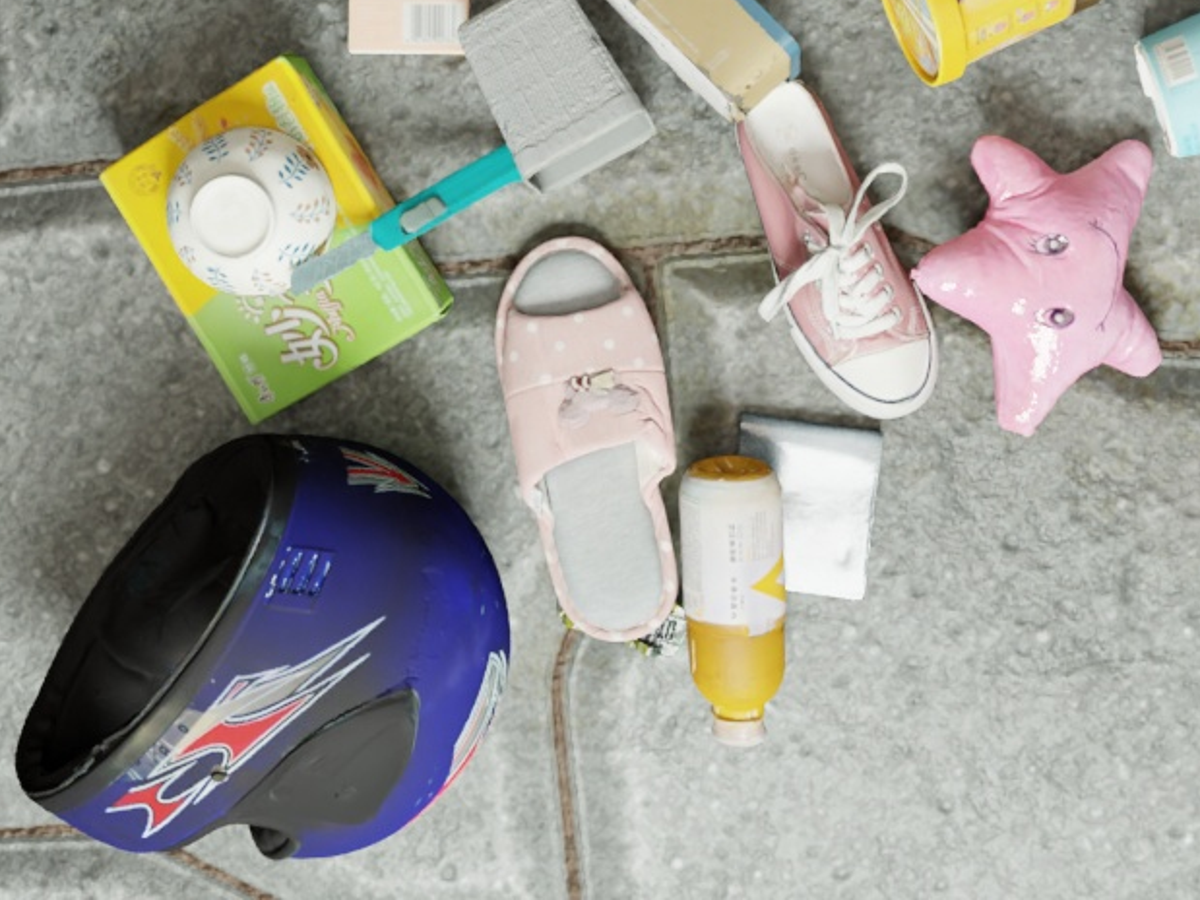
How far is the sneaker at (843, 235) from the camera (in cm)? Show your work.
Edges: (798, 81), (862, 414)
True size across the line of sight ≈ 22.1 cm
Size in pixels = √((862 − 798)² + (414 − 81)²) = 339 px
Focal length ≈ 1780 px
Distance from the camera = focal length × true size / size in pixels = 1780 × 22.1 / 339 = 116.0 cm
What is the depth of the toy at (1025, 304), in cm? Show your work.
Edges: (1017, 142), (1019, 436)
True size across the line of sight ≈ 18.8 cm
Size in pixels = √((1019 − 1017)² + (436 − 142)²) = 294 px
Distance from the camera = focal length × true size / size in pixels = 1780 × 18.8 / 294 = 113.8 cm
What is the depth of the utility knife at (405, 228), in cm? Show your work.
Edges: (290, 288), (515, 160)
True size across the line of sight ≈ 17.2 cm
Size in pixels = √((515 − 290)² + (288 − 160)²) = 259 px
Distance from the camera = focal length × true size / size in pixels = 1780 × 17.2 / 259 = 118.2 cm
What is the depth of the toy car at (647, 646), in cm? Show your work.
Edges: (564, 633), (686, 626)
True size across the line of sight ≈ 8.4 cm
Size in pixels = √((686 − 564)² + (633 − 626)²) = 122 px
Distance from the camera = focal length × true size / size in pixels = 1780 × 8.4 / 122 = 122.6 cm
